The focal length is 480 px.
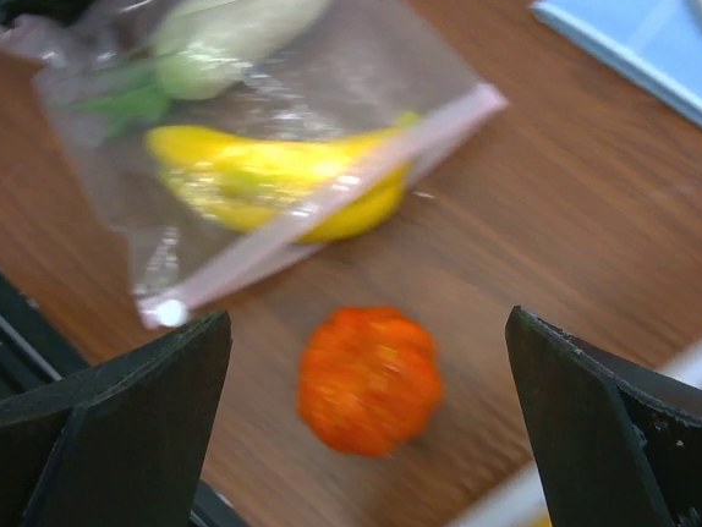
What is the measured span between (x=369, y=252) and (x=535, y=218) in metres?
0.110

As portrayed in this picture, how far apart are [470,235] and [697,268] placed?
5.81 inches

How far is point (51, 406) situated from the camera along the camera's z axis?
0.076 meters

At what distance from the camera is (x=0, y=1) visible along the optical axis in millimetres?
257

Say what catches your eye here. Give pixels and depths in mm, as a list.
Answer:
- zip-top bag (374,71): 332 mm
- counter (558,230): 307 mm

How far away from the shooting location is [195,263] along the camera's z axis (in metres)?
0.276

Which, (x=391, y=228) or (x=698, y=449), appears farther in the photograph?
(x=391, y=228)

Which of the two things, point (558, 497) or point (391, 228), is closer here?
point (558, 497)

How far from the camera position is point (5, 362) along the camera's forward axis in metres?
0.318

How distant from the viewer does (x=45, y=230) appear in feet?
1.085

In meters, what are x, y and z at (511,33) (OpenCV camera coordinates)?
(0.113, -0.161, 0.329)

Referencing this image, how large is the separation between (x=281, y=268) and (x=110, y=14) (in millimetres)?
199

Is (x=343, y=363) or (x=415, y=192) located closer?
(x=343, y=363)

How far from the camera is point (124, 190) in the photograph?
1.084 ft

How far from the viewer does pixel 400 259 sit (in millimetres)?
311

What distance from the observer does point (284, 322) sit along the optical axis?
31.1 cm

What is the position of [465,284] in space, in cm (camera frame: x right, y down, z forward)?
(7.3, 1.3, 30.6)

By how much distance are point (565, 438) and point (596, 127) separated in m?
0.275
